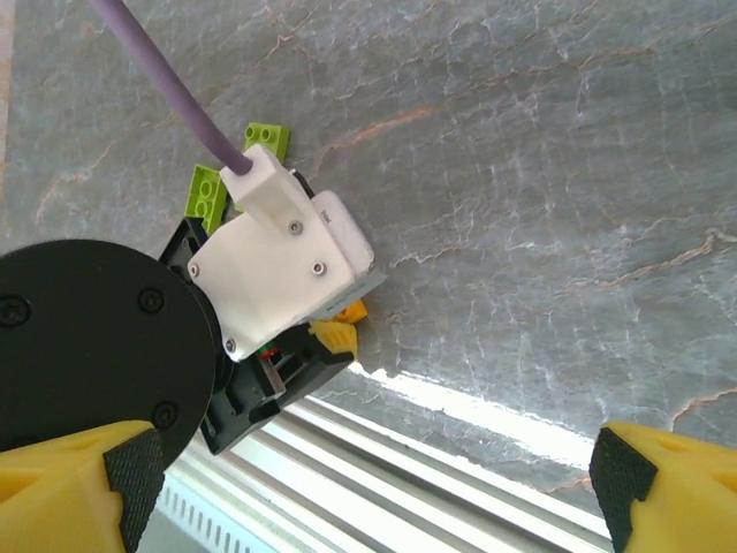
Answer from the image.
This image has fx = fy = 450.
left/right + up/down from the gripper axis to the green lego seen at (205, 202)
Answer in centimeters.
left: 12.8 / down: 2.9
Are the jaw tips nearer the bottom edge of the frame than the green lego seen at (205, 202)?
yes
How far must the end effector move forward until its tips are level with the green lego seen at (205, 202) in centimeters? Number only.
26.2
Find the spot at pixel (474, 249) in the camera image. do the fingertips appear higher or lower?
lower
